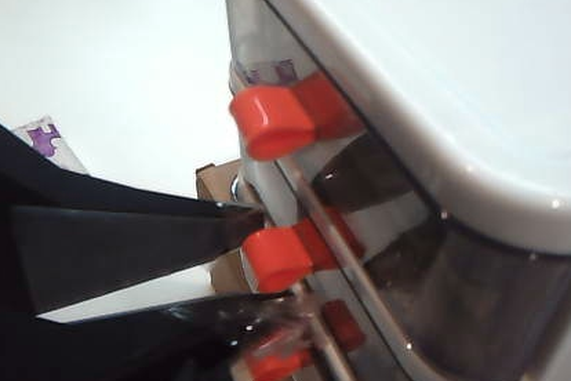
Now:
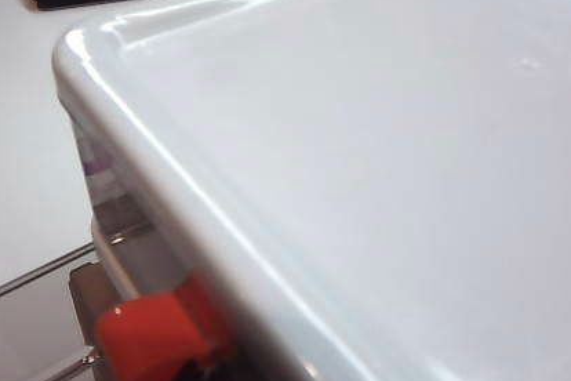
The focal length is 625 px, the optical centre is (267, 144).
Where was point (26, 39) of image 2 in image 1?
out of view
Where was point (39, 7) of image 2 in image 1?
out of view
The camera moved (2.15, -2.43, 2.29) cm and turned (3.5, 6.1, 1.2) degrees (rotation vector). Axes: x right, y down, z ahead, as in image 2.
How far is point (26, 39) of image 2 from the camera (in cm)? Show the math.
In image 1: out of view, so can't triangulate
Depth ~ 62.4 cm
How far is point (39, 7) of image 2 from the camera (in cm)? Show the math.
In image 1: out of view, so can't triangulate
Depth ~ 67.5 cm
